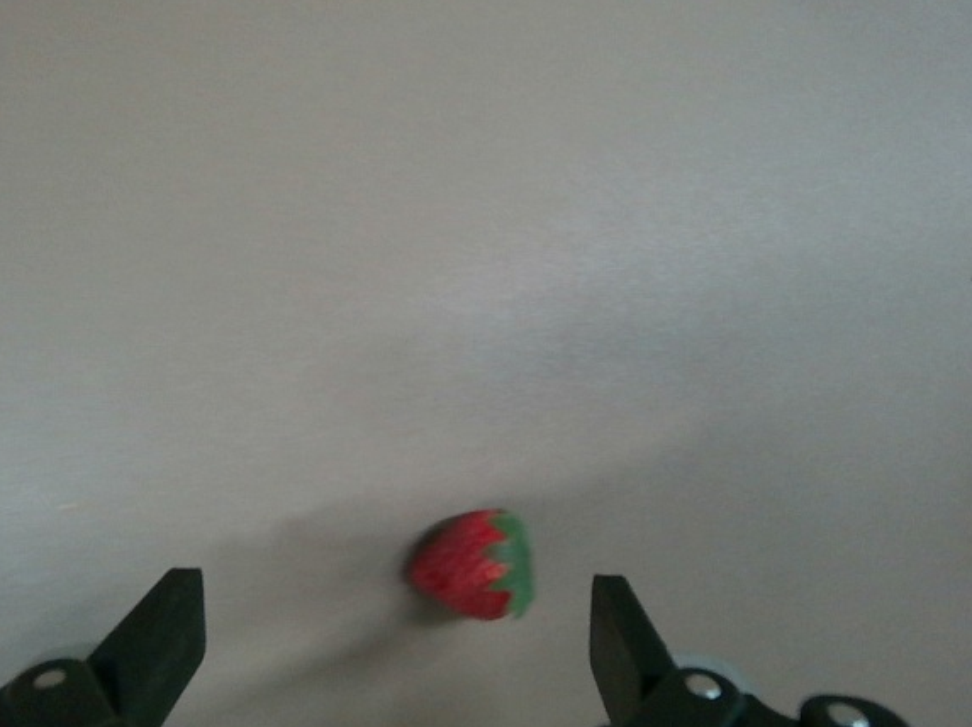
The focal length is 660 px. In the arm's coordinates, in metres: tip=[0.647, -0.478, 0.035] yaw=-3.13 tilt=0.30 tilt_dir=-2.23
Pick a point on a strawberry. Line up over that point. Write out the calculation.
Strawberry: pixel (474, 566)
Spot straight below the gripper: (382, 584)
Error right in the image ≈ 0.023 m
Error up in the image ≈ 0.009 m
Image right, in the arm's axes = (cos(yaw), sin(yaw)) = (cos(-3.13), sin(-3.13)) = (-1.000, -0.012)
Image up, in the arm's axes = (-sin(yaw), cos(yaw)) = (0.012, -1.000)
Move = error right × image right + error up × image up = 0.023 × (-1.000, -0.012) + 0.009 × (0.012, -1.000) = (-0.023, -0.009) m
Goal = tip + move = (0.647, -0.478) + (-0.023, -0.009) = (0.624, -0.487) m
Length of the move = √((-0.023)² + (-0.009)²) = 0.025 m
Lined up before moving (within 0.02 m)? 0.025 ≥ 0.02, so no
